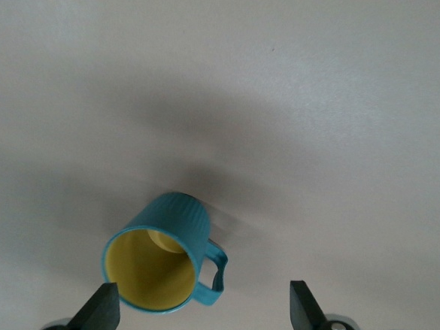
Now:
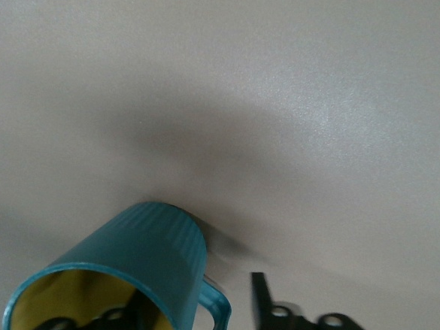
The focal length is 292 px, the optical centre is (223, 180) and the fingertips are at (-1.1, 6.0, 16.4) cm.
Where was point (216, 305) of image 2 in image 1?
[218, 257]
